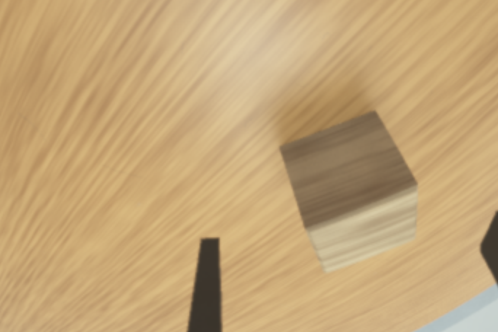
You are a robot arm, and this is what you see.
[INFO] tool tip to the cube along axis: 4.8 cm
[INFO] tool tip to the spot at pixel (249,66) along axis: 7.1 cm
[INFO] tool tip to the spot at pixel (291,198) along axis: 9.1 cm
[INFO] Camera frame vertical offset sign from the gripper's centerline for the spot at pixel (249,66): up
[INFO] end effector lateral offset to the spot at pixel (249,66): 2.3 cm to the left
